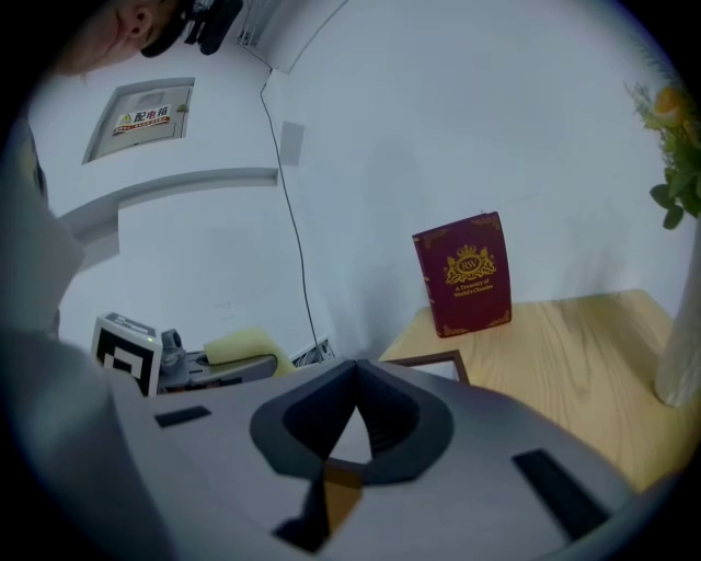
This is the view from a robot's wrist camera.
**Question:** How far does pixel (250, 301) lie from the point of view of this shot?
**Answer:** Around 0.562 m.

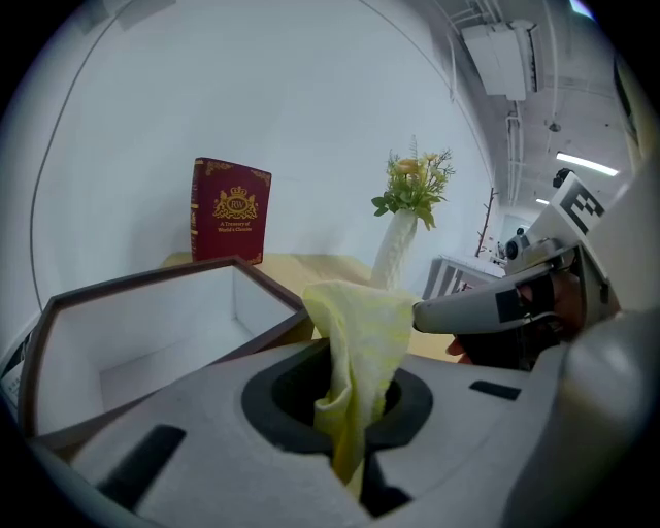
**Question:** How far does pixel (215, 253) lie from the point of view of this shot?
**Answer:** Around 0.275 m.

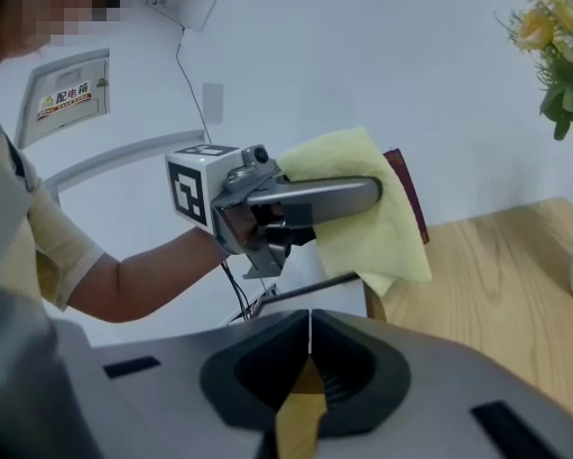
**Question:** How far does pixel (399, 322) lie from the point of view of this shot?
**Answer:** Around 0.198 m.

